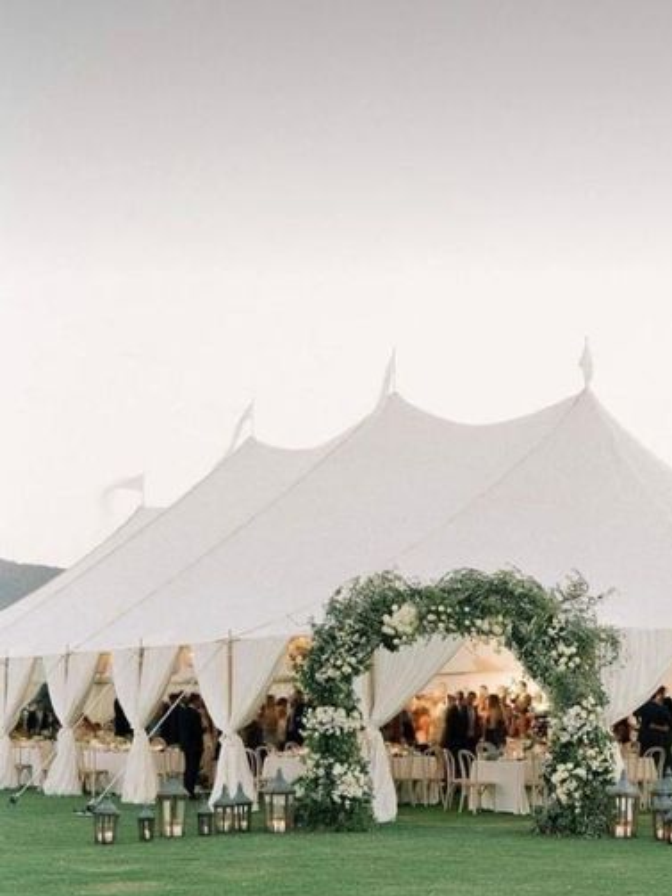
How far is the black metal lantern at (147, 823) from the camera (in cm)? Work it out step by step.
Edge pixels: (146, 808), (145, 842)
Physical span: about 28.7 cm
Span in the image = sqrt((146 - 145)^2 + (842 - 808)^2) = 34 px
Focal length: about 1820 px
Depth = focal length * physical span / span in the image = 1820 * 28.7 / 34 = 1536.3 cm
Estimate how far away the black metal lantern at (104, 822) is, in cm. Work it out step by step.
Edge pixels: (105, 800), (105, 845)
Physical span: about 37.1 cm
Span in the image = 845 - 800 = 45 px
Depth = focal length * physical span / span in the image = 1820 * 37.1 / 45 = 1500.5 cm
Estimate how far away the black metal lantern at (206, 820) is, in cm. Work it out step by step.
Edge pixels: (204, 803), (204, 836)
Physical span: about 28.6 cm
Span in the image = 836 - 803 = 33 px
Depth = focal length * physical span / span in the image = 1820 * 28.6 / 33 = 1577.3 cm
